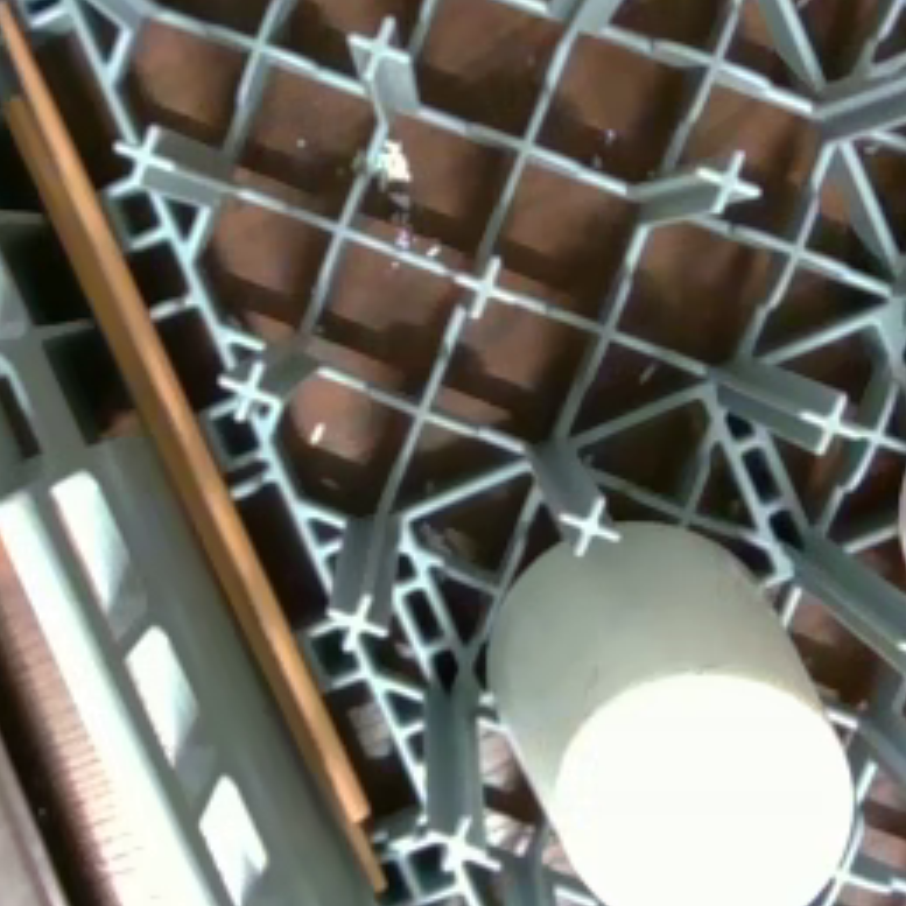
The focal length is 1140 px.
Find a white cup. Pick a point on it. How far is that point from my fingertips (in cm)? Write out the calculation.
Where the fingertips would meet: pixel (361, 750), depth ≈ 9.5 cm
White cup: pixel (648, 683), depth ≈ 22.1 cm
Forward = object depth − fingertip depth = 22.1 − 9.5 = 12.6 cm
Right of the fingertips ≈ 5.6 cm
Down from the fingertips ≈ 3.3 cm
Distance = √(forward² + right² + down²) = √(12.6² + 5.6² + 3.3²) = 14.2 cm
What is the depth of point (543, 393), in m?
0.32
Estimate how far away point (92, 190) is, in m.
0.32
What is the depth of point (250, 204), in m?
0.32
